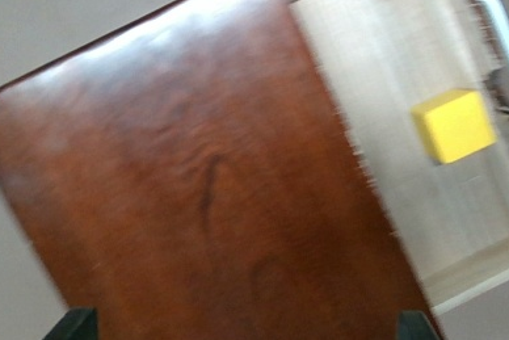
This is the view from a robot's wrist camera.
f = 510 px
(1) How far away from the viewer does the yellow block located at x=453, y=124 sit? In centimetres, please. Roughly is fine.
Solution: ~43 centimetres
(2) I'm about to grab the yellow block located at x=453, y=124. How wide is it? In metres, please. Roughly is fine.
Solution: ~0.06 metres
